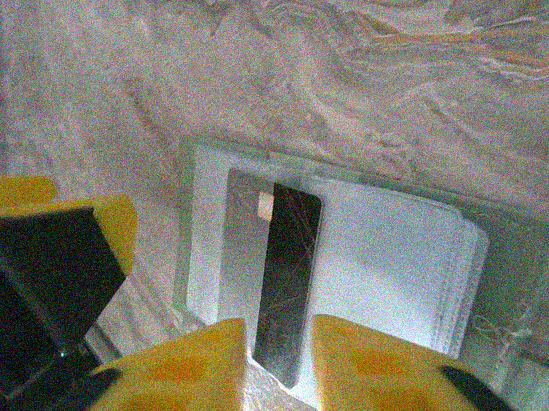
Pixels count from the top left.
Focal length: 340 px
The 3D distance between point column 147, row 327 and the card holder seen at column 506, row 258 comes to 23 centimetres.
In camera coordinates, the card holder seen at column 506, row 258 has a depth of 10 centimetres.
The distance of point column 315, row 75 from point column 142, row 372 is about 11 centimetres.
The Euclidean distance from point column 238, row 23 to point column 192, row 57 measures 4 centimetres.
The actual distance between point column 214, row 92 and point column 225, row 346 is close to 13 centimetres.
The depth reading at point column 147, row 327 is 24 centimetres.
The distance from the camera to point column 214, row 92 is 17 centimetres.
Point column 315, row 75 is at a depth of 13 centimetres.
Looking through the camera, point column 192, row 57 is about 18 centimetres away.
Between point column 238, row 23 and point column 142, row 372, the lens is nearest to point column 142, row 372.
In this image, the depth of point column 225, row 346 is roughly 7 centimetres.
